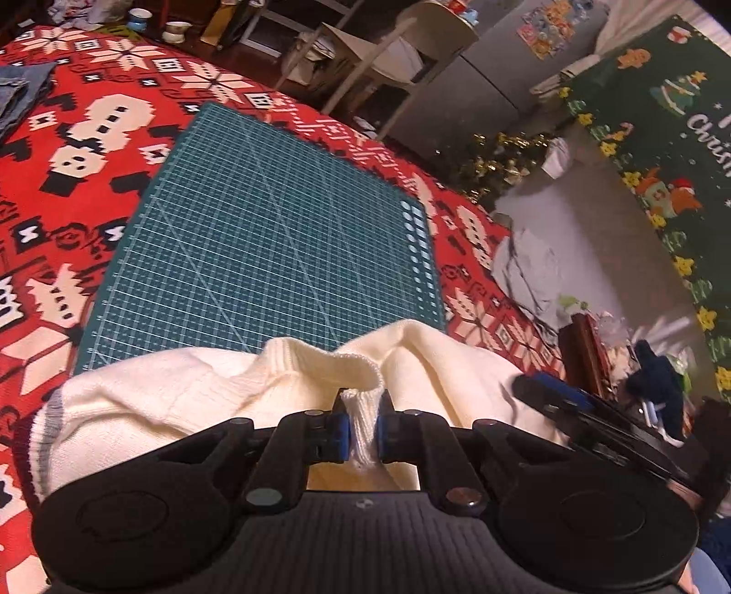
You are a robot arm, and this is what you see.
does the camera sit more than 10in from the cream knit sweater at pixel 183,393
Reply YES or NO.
NO

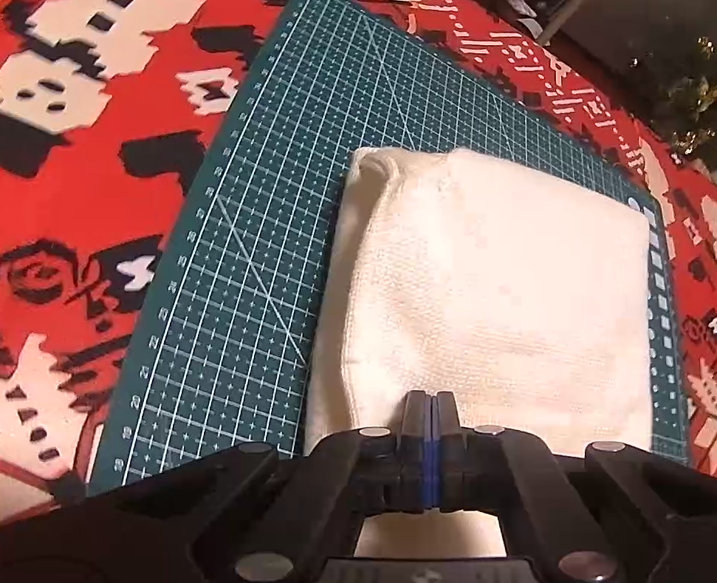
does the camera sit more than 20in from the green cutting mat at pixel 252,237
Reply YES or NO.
NO

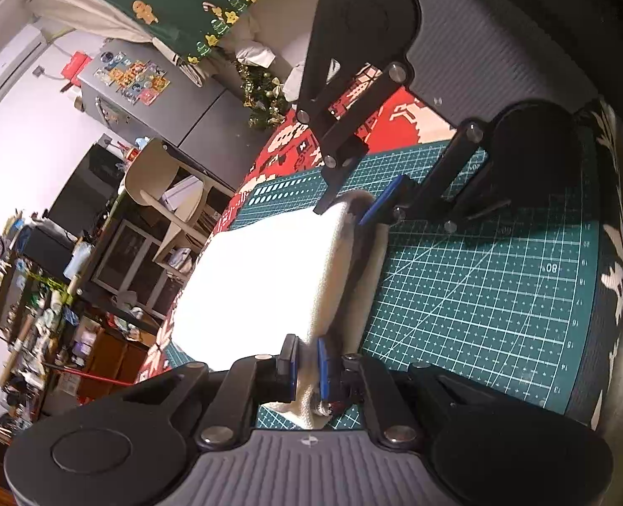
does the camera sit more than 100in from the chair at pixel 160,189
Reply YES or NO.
NO

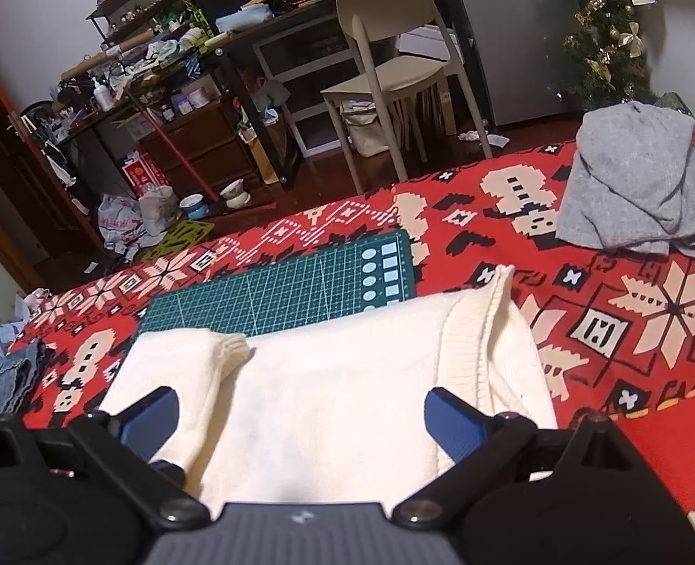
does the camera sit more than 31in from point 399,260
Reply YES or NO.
NO

